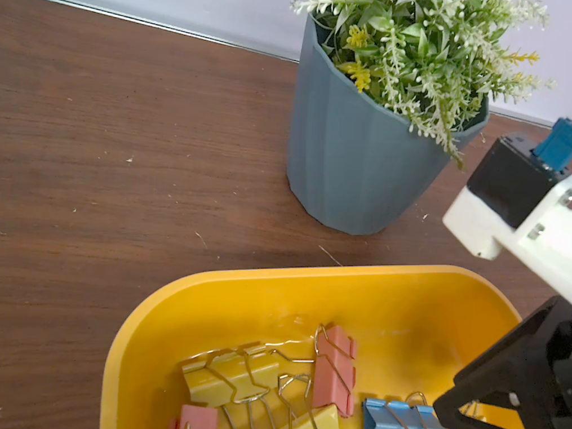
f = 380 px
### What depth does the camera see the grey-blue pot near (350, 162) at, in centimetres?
25.7

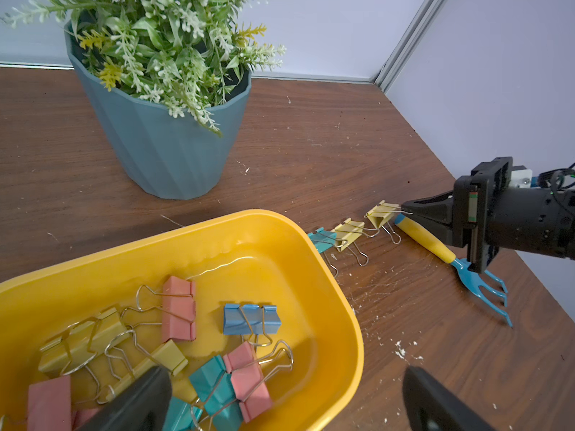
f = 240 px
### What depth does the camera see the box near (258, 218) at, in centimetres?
22.5

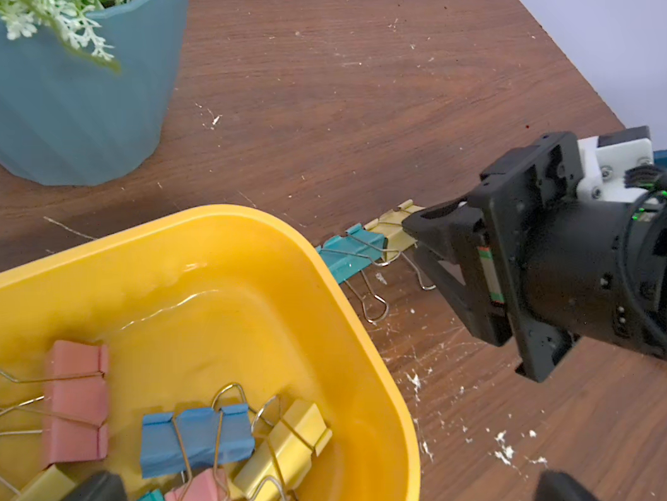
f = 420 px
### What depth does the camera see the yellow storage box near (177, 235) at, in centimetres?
19.6

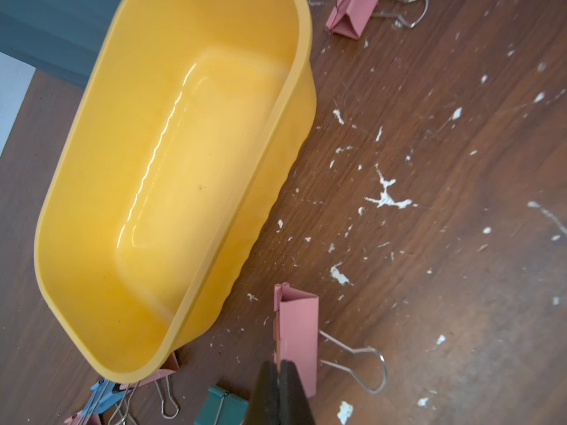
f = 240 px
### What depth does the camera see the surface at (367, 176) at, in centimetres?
16.7

